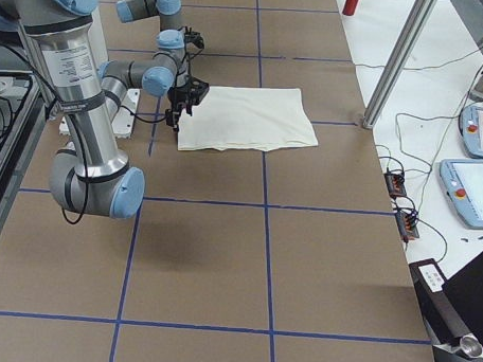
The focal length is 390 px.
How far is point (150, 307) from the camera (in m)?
1.041
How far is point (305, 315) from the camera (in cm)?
102.9
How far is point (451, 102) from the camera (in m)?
1.686
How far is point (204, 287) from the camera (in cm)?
107.6
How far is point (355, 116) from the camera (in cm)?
146.5
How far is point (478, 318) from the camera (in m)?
0.931
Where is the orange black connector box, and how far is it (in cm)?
(394, 181), 138.1 cm
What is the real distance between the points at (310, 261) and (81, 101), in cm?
76.0
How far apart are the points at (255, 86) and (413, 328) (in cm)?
103.6
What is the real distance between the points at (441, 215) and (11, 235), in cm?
140.8
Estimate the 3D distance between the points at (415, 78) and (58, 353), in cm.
183.8
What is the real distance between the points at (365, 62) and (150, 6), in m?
1.082
